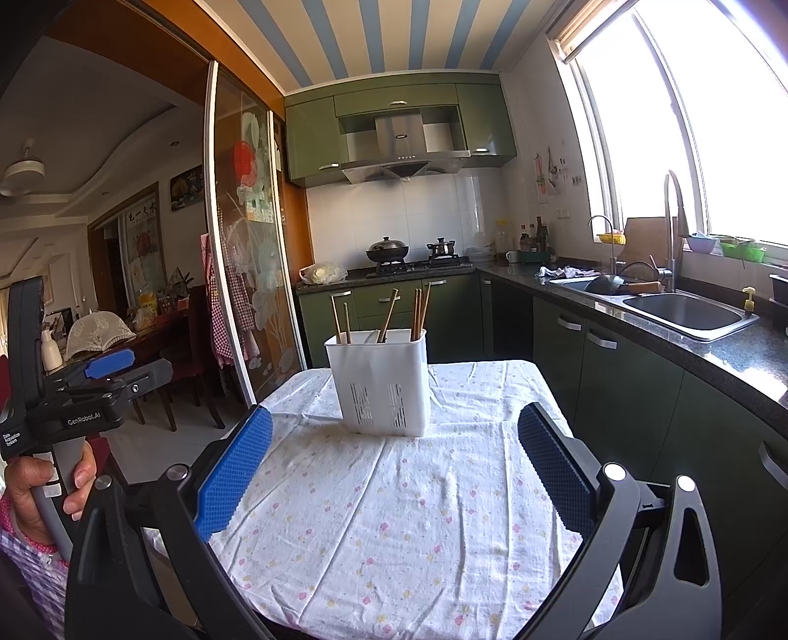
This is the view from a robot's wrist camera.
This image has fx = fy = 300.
How wide must the gripper open to fit around the slotted white bin?
(A) 24.4 cm
(B) 14.2 cm
-> B
